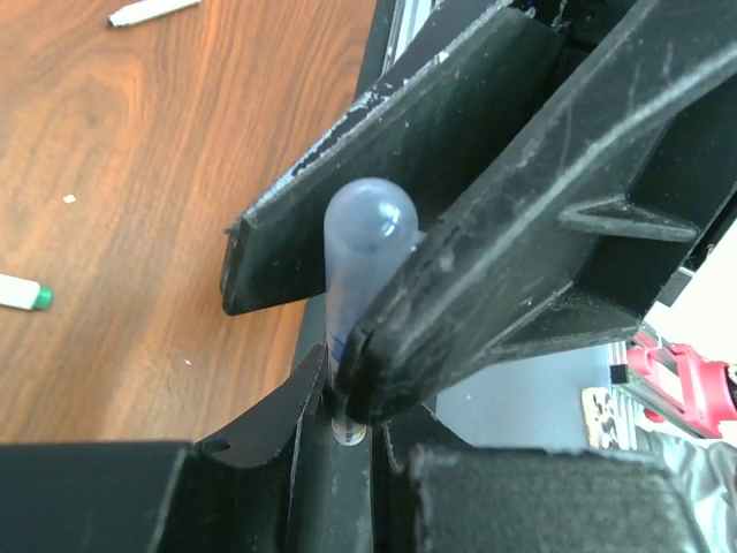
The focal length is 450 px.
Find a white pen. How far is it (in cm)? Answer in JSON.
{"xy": [21, 294], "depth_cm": 21.2}
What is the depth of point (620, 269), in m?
0.092
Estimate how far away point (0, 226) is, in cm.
22.0
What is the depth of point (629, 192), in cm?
8.8
